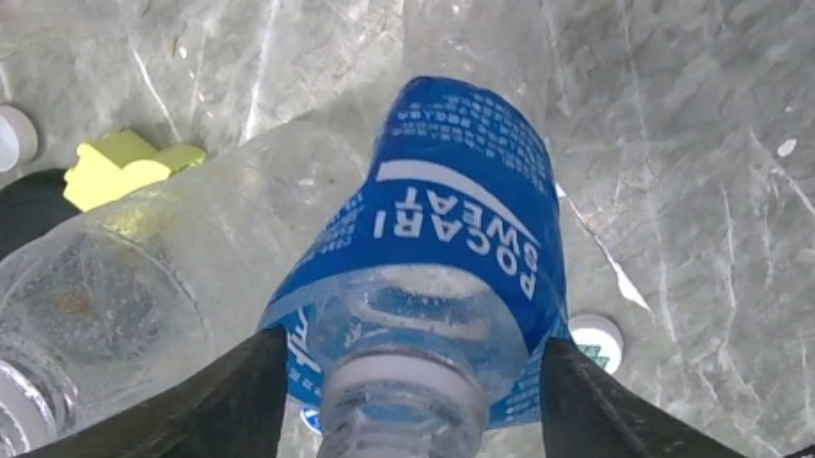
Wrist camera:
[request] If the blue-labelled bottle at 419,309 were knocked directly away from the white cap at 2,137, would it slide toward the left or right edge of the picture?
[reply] right
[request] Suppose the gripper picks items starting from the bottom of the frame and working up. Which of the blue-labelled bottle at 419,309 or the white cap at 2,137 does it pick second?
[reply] the white cap
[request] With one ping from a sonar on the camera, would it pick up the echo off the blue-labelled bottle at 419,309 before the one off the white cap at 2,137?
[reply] yes
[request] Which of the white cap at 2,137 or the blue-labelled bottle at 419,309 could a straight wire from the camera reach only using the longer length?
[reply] the white cap
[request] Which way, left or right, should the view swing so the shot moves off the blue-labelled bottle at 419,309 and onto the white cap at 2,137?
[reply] left
